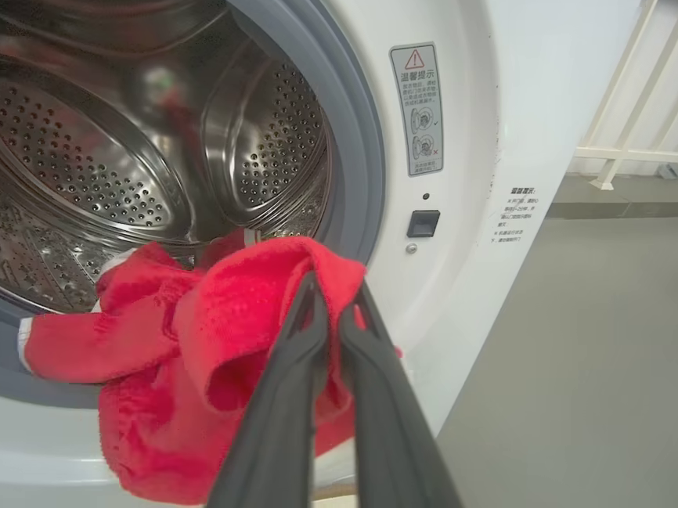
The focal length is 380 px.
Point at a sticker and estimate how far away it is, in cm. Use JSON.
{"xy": [413, 59], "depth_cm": 21.4}
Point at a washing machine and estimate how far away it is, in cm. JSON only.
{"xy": [103, 99], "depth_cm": 49.7}
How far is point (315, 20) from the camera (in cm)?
18.8
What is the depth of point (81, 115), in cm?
50.2
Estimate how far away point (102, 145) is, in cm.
53.0
